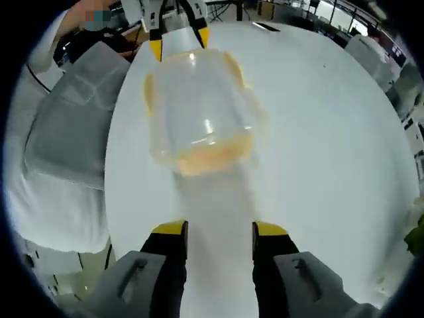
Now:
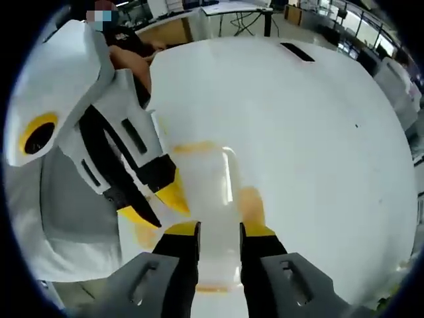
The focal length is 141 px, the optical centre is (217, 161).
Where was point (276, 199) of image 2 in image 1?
[264, 99]
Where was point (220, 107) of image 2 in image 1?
[203, 57]
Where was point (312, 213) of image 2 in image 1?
[303, 111]
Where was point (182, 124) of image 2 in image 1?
[173, 70]
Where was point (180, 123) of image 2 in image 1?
[171, 69]
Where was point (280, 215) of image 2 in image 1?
[273, 111]
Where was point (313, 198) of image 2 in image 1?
[299, 101]
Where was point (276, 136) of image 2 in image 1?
[252, 66]
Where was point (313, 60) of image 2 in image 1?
[280, 31]
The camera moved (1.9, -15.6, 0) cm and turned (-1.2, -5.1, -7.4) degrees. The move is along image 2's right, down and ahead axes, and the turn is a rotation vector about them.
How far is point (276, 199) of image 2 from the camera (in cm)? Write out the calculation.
Match in image 1: (264, 99)
Lens distortion: too large to triangulate
Depth ≈ 20.0 cm
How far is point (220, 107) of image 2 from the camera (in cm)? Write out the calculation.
Match in image 1: (203, 57)
Lens distortion: too large to triangulate
Depth ≈ 27.1 cm
